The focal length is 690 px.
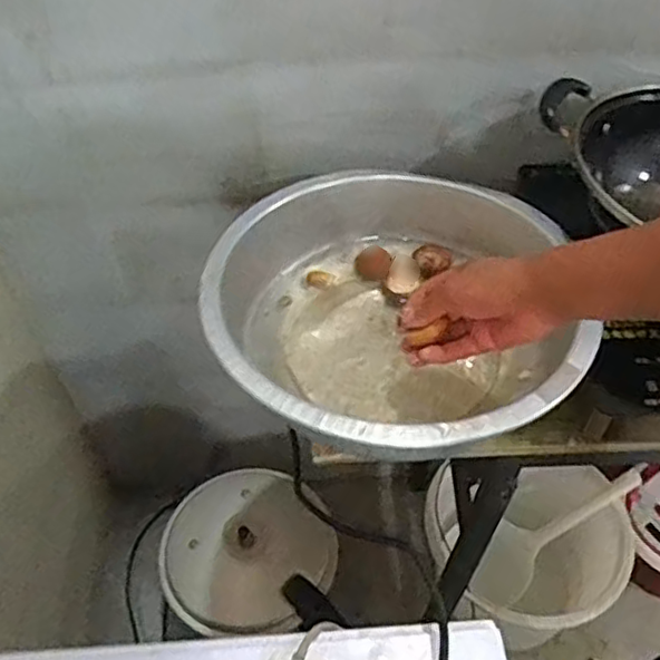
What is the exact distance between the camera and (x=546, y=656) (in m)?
1.31

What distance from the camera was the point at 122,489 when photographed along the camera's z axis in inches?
57.07

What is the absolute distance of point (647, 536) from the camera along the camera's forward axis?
128.3 centimetres

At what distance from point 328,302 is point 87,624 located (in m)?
0.96

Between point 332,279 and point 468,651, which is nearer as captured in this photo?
point 468,651

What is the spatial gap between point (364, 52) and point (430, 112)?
0.12 metres

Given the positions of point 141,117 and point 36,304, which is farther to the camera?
point 36,304

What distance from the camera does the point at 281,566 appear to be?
1.19 m

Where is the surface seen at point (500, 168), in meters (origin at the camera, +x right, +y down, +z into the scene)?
(0.226, -0.214, 0.921)

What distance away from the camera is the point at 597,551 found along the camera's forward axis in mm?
1194

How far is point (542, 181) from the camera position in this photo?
870 millimetres

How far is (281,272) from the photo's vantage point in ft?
2.77

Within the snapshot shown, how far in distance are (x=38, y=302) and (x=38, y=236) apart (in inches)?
5.45

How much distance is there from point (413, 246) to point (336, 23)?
10.83 inches

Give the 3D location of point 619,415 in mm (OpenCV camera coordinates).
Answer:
(271, 80, 649)

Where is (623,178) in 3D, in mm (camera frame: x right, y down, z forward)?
(340, -175, 801)

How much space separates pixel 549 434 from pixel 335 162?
0.44 meters

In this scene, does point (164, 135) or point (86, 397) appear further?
point (86, 397)

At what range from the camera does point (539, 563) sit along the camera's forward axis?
128.3cm

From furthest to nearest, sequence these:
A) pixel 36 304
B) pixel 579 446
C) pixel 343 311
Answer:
pixel 36 304 → pixel 343 311 → pixel 579 446

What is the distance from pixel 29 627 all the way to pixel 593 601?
3.287ft

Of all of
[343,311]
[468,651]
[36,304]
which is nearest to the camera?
[468,651]

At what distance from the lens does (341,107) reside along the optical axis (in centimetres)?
84.9
